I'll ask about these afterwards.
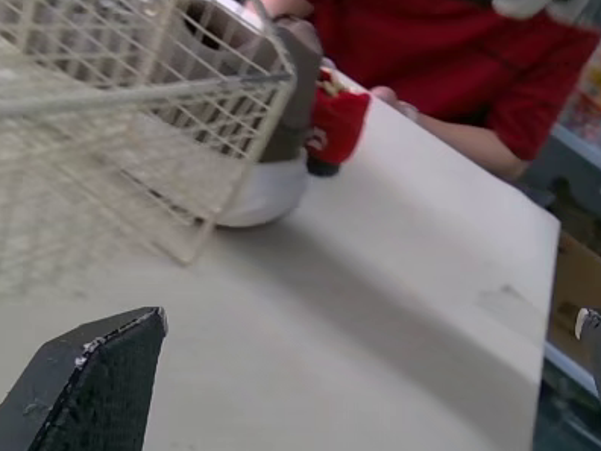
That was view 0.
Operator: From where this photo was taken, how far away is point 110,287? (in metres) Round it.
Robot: Approximately 0.27 metres
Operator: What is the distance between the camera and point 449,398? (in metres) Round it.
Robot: Approximately 0.32 metres
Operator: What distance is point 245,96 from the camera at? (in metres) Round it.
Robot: Approximately 0.26 metres
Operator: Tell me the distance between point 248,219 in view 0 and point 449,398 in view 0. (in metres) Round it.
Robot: Approximately 0.15 metres
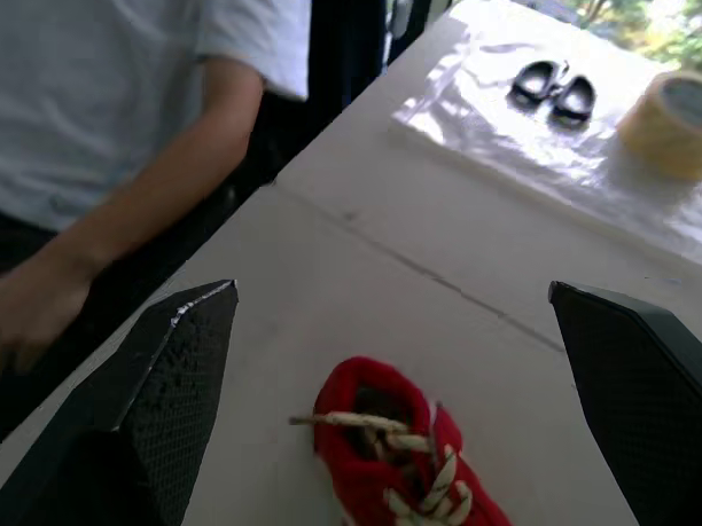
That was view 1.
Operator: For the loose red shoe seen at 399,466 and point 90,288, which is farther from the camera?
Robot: Point 90,288
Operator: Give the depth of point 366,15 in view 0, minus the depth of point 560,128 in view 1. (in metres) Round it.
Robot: 0.49 metres
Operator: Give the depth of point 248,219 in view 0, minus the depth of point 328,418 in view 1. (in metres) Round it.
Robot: 0.14 metres
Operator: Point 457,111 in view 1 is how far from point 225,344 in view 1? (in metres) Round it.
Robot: Approximately 0.40 metres
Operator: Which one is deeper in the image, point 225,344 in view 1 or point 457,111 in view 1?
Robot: Point 457,111 in view 1
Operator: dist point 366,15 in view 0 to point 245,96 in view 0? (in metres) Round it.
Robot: Approximately 0.73 metres
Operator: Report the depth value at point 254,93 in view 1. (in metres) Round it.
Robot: Approximately 0.41 metres
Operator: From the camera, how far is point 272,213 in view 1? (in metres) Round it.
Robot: Approximately 0.34 metres
